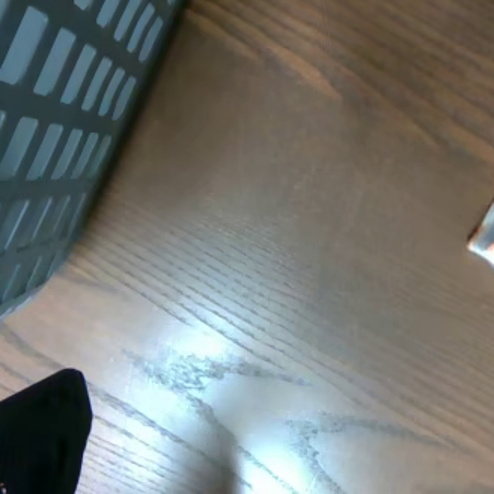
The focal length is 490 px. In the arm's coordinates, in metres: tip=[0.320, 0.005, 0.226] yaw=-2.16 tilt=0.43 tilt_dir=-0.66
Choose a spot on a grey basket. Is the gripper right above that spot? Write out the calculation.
Grey basket: pixel (2, 42)
Going straight down, the gripper lands at: (307, 263)
Offset right in the image ≈ -0.097 m
Offset up in the image ≈ 0.088 m
Image right, in the arm's axes = (cos(yaw), sin(yaw)) = (cos(-2.16), sin(-2.16)) = (-0.556, -0.831)
Image up, in the arm's axes = (-sin(yaw), cos(yaw)) = (0.831, -0.556)
Move = offset right * image right + offset up * image up = -0.097 * (-0.556, -0.831) + 0.088 * (0.831, -0.556) = (0.127, 0.032) m
Goal = tip + move = (0.320, 0.005) + (0.127, 0.032) = (0.447, 0.037) m
Distance to move = sqrt(0.127^2 + 0.032^2) = 0.131 m
Lined up (within 0.02 m)? 0.131 >= 0.02, so no
